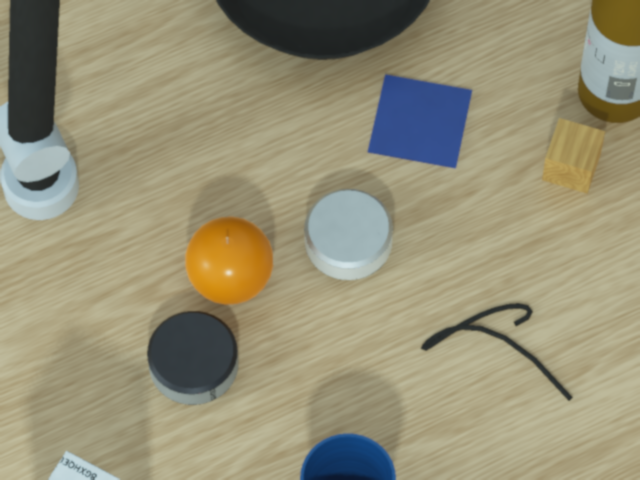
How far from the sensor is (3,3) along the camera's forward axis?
2554 mm

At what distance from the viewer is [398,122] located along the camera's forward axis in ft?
8.154

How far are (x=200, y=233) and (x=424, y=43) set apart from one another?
334 mm

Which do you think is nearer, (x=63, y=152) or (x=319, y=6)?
(x=63, y=152)

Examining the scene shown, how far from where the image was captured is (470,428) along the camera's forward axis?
92.36 inches

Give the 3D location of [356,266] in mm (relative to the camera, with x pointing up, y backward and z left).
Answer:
(-25, -2385, -35)

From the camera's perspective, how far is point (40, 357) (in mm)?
2382

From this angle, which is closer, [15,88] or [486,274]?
[15,88]

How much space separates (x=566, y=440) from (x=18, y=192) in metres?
0.576

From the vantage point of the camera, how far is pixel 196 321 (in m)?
2.358

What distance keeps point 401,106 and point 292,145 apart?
0.116 m

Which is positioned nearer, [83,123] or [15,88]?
[15,88]

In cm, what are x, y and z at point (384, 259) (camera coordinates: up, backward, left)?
(-1.9, -240.9, -6.2)

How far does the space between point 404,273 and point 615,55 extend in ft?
0.951

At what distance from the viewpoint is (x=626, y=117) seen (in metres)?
2.478

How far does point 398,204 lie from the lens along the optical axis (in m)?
2.449

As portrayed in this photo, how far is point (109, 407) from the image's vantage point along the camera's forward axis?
235.9 cm

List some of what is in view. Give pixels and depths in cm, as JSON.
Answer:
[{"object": "can", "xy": [193, 357], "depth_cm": 234.2}]
